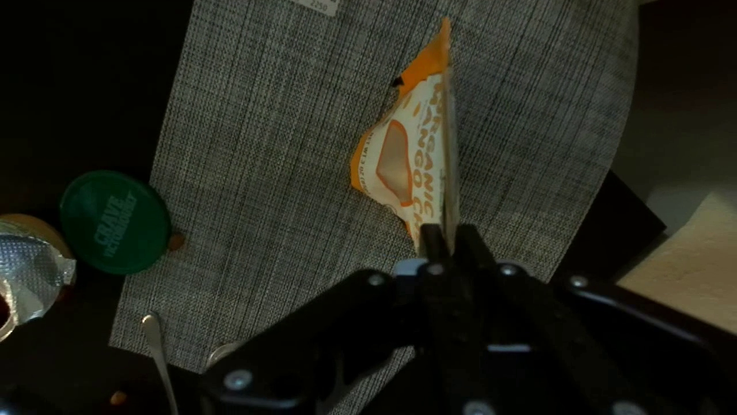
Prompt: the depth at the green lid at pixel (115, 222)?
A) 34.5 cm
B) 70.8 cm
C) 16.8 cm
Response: A

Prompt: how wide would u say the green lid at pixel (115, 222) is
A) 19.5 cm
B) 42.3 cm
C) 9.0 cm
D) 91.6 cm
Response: C

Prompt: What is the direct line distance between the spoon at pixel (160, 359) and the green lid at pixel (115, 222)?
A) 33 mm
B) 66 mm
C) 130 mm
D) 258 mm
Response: C

